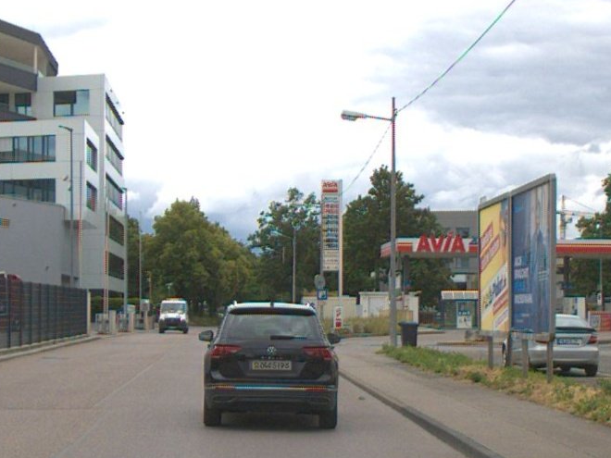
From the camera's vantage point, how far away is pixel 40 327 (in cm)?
5352

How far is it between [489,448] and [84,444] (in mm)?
4548

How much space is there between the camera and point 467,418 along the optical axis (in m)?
20.2

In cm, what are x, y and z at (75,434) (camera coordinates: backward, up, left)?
(-1827, -241, 283)

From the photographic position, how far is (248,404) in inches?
741

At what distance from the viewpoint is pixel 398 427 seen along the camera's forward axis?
20231 millimetres

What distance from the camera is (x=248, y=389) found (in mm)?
18789

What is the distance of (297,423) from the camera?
803 inches

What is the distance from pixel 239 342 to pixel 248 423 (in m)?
1.77

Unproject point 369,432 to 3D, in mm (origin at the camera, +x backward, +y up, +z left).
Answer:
(-19056, -2488, -825)

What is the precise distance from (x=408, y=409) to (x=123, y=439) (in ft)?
22.1

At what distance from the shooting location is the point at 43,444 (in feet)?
55.0

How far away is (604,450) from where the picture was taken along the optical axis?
1550 centimetres

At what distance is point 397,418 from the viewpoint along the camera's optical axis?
72.1ft

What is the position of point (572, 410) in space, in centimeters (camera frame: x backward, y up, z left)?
(-2139, -248, -382)
